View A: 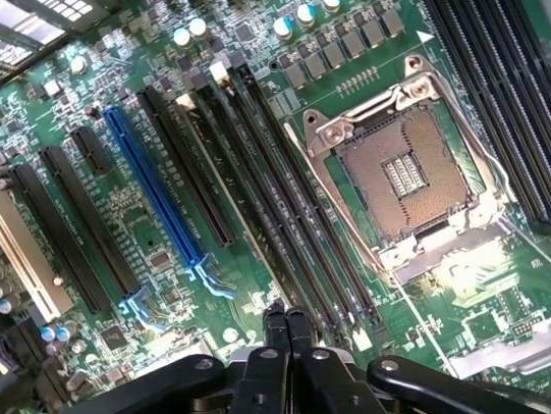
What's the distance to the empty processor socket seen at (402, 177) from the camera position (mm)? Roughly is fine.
206 mm
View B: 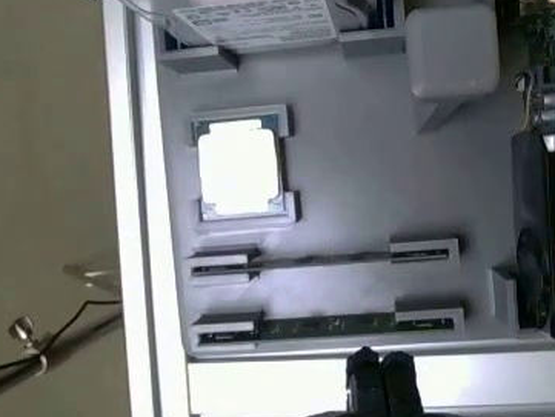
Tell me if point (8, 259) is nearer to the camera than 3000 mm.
Yes
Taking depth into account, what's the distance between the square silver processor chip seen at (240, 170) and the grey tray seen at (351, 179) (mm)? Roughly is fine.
60 mm
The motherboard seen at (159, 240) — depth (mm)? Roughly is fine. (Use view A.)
215 mm
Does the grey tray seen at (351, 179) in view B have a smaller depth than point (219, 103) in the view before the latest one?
No
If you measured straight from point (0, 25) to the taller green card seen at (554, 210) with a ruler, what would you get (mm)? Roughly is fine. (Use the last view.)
1335 mm
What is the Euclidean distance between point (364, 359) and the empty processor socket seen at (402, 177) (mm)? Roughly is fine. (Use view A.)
100 mm
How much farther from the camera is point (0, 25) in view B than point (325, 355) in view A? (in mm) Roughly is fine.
1204 mm
